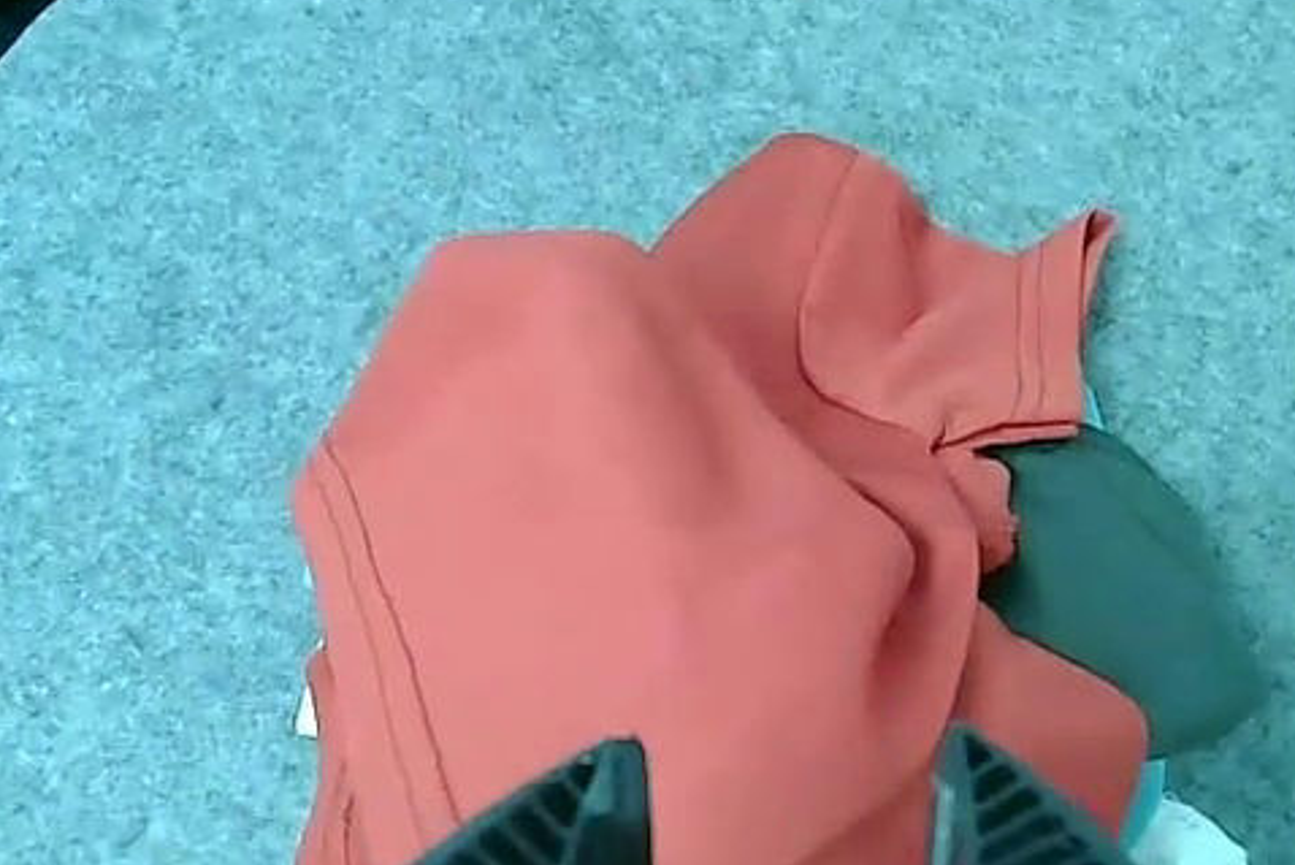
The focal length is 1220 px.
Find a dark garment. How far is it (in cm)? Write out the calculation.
Location: (1112, 581)
Endpoints: (1013, 481), (1247, 715)
Size in pixels = √((1247 - 1013)² + (715 - 481)²) = 331 px
True size ≈ 7.1 cm
Distance from the camera = focal length × true size / size in pixels = 1220 × 7.1 / 331 = 26.2 cm
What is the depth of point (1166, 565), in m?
0.264
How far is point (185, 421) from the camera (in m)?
0.346
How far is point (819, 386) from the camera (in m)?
0.315
